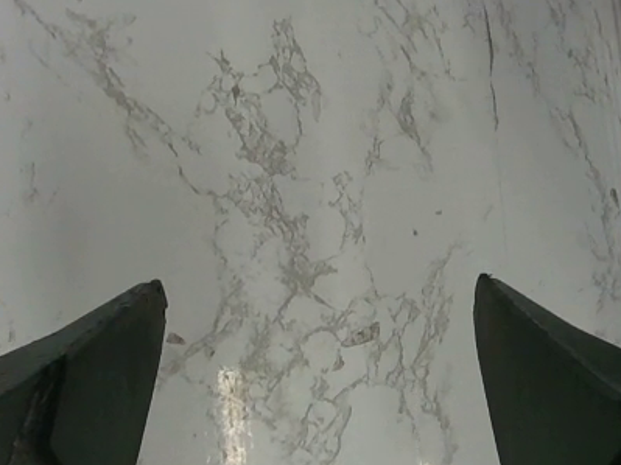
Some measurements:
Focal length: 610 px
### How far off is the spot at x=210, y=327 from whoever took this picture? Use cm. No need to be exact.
31 cm

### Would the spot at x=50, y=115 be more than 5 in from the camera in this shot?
yes

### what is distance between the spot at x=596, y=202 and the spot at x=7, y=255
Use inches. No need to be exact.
15 in

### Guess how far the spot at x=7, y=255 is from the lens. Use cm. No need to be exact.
28 cm

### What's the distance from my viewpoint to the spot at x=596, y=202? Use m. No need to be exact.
0.44 m

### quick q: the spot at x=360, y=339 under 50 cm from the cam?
yes

